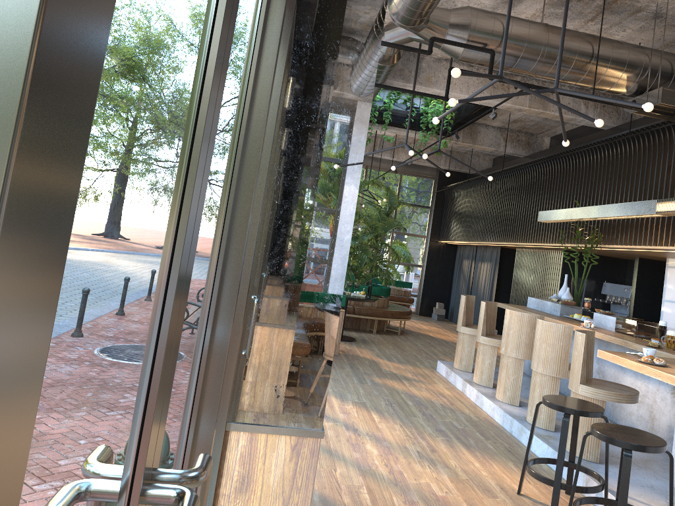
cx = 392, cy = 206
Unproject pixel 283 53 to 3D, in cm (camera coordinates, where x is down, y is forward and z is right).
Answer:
(-62, 237, -45)

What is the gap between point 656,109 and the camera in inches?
230

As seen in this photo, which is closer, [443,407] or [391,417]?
[391,417]

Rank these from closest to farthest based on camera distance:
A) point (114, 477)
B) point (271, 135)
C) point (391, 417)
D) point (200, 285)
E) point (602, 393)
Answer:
point (114, 477)
point (200, 285)
point (271, 135)
point (602, 393)
point (391, 417)

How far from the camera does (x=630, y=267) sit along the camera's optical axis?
10125mm

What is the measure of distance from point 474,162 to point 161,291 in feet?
49.2

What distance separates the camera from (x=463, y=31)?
5.58 m

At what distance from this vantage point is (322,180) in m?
2.44

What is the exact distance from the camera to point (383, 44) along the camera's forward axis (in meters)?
5.32

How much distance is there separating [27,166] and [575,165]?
930 cm

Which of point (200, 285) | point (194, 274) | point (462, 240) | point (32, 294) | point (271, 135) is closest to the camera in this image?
point (32, 294)

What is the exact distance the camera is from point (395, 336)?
11065 millimetres

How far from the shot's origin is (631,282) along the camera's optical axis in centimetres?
1003

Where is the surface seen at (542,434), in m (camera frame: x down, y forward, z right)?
(2.02, 5.17, 1.32)

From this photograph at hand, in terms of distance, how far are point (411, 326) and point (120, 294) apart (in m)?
12.7

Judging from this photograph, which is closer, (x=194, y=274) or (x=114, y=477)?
(x=114, y=477)

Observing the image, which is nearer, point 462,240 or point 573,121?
point 573,121

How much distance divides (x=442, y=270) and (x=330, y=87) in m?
13.7

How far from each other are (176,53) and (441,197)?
50.6 ft

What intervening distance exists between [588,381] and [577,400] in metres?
0.88

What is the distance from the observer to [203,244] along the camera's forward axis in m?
1.17

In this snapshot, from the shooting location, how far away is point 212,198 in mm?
1197

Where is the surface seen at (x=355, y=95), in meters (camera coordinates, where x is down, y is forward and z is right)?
(-0.47, 2.48, -0.16)
